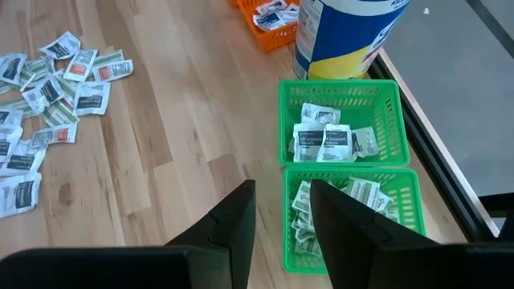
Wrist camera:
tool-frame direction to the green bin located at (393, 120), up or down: down
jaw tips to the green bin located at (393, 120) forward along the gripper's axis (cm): 21.9
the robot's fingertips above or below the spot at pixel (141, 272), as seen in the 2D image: above
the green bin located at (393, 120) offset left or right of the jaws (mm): right by 155
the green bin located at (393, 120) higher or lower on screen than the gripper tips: higher
